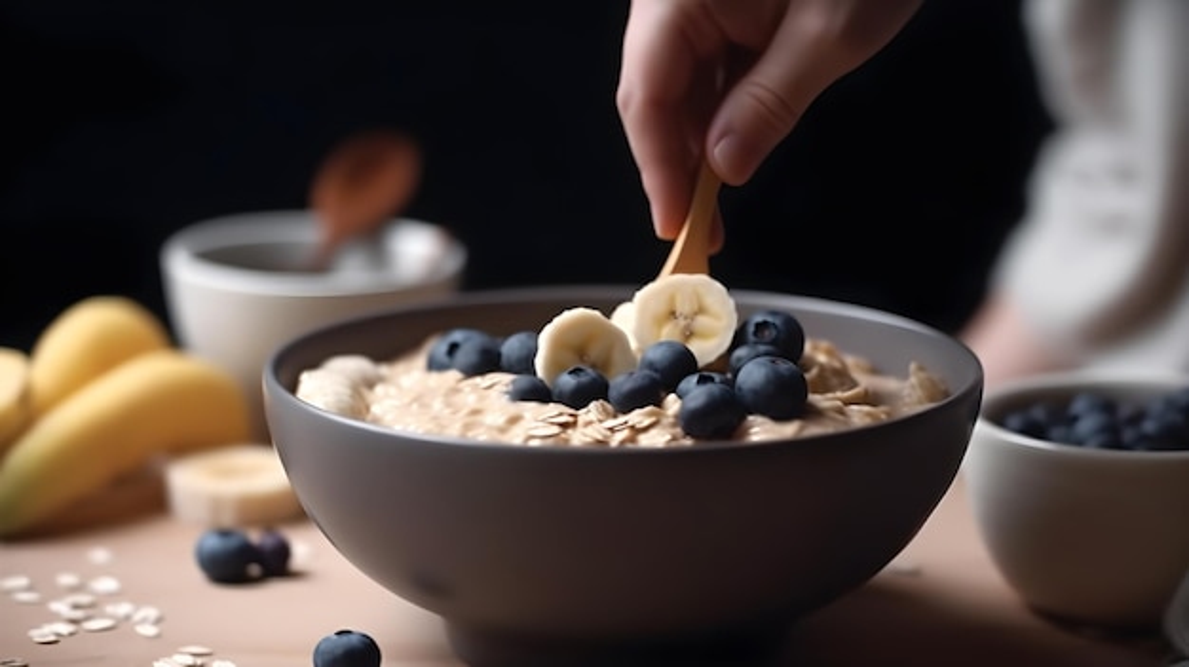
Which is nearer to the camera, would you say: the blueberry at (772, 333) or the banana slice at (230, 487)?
blueberry

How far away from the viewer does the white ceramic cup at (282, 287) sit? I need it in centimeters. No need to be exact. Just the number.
72

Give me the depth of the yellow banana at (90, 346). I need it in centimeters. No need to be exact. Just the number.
70

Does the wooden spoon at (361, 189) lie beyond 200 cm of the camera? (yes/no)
no

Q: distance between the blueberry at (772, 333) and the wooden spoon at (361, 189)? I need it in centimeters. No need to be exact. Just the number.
25

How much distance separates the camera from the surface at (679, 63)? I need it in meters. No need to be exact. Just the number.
0.60

